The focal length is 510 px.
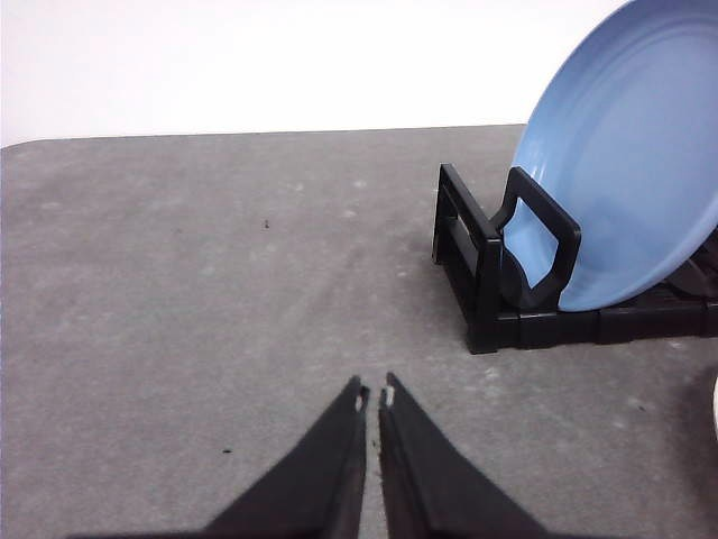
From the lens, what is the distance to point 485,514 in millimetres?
71

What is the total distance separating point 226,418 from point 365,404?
186mm

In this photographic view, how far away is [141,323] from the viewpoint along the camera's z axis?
339mm

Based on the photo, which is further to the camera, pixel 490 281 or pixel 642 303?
pixel 642 303

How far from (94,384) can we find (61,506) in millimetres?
79

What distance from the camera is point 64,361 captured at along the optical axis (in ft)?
1.01

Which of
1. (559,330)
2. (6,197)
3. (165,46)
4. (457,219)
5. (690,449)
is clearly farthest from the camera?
(165,46)

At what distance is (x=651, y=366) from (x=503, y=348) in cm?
8.6

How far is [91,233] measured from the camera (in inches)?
17.70

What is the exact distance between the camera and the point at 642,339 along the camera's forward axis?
1.072ft

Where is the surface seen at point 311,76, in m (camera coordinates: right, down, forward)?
(-0.082, -0.254, 0.676)

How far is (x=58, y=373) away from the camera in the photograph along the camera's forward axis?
29.9cm

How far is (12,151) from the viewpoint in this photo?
0.64m

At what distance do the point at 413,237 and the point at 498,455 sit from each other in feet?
0.75

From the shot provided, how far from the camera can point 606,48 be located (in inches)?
14.04

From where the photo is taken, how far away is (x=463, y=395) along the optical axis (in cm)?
28.5

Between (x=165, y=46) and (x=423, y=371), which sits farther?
(x=165, y=46)

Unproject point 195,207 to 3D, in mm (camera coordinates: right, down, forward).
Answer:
(-173, -60, 498)

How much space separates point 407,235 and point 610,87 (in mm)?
190

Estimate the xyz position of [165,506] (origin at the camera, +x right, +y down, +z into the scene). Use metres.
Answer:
(-0.092, 0.105, 0.227)

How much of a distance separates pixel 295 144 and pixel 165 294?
35.0 centimetres

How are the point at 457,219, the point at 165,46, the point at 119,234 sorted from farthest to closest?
1. the point at 165,46
2. the point at 119,234
3. the point at 457,219
